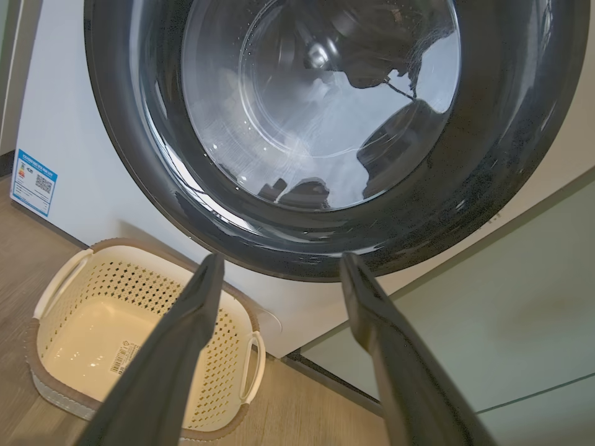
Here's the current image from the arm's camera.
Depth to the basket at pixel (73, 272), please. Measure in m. Depth: 0.388 metres.
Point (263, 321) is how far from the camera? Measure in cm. It's about 57.5 centimetres away.
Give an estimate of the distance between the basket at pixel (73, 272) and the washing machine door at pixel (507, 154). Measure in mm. Straight line: 539 millimetres.
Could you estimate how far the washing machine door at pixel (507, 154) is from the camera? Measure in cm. Depth: 31.2 centimetres.
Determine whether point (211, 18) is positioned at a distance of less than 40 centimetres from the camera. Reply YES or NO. YES.
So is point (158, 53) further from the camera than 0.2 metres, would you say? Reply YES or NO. YES.
